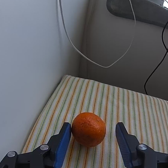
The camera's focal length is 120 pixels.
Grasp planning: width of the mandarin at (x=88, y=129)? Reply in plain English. The mandarin at (x=88, y=129): about 0.038 m.
